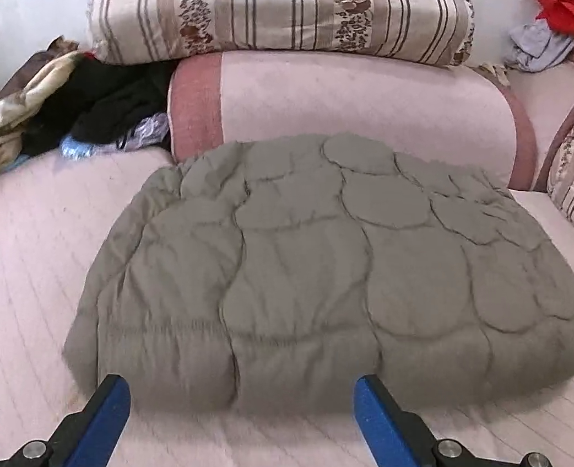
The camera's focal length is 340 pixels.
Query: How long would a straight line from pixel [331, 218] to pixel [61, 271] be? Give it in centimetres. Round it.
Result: 33 centimetres.
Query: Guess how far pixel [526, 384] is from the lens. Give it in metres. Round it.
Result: 0.23 metres.
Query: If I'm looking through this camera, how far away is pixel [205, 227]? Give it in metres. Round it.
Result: 0.28 metres.
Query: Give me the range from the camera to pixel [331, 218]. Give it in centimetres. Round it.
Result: 28 centimetres.
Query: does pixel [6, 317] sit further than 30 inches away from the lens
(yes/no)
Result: No.
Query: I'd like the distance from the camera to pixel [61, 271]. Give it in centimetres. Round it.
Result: 35 centimetres.
